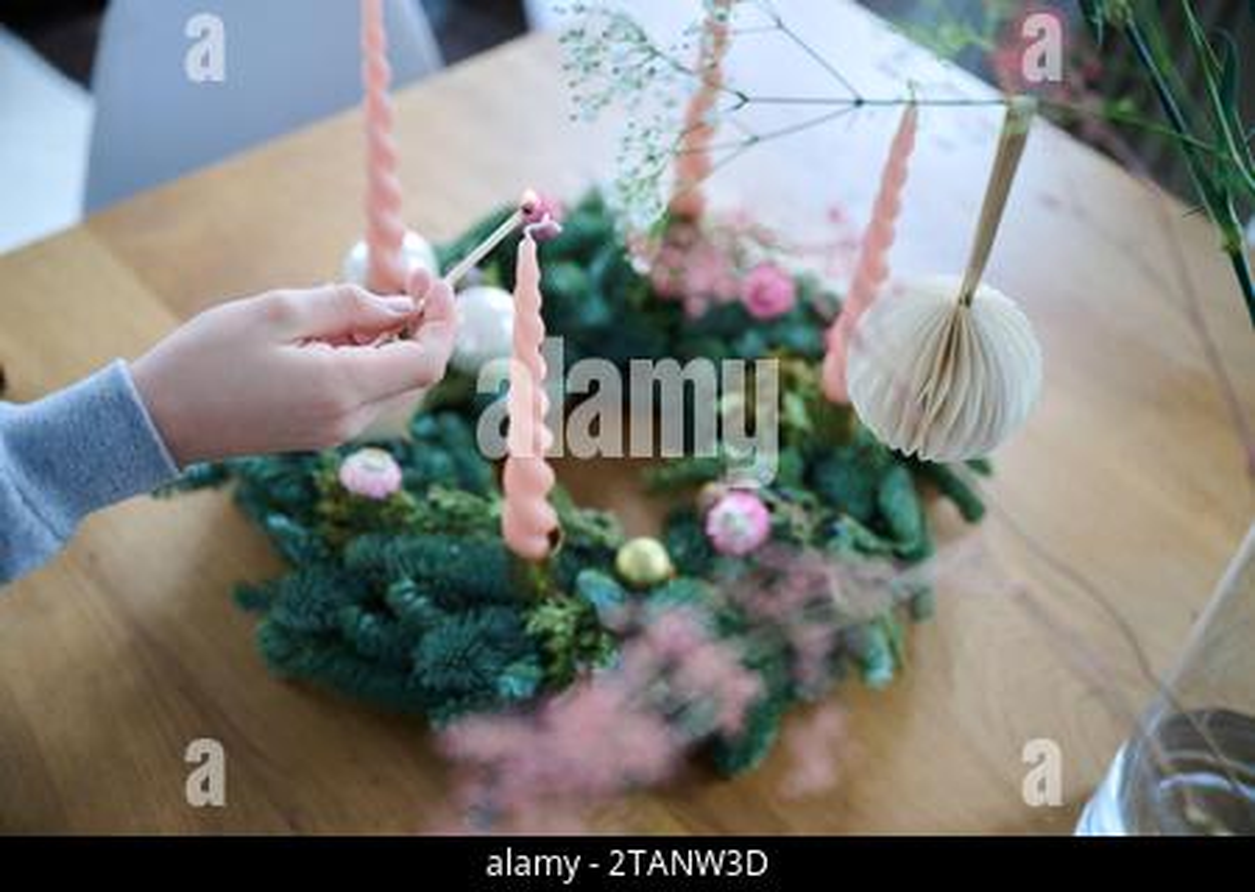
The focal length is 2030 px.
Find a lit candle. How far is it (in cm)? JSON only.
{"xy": [528, 419], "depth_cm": 104.7}
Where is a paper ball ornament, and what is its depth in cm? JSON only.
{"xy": [944, 369], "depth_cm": 89.2}
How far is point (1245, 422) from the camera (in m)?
1.294
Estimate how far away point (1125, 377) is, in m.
1.334
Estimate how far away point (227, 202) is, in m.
1.412
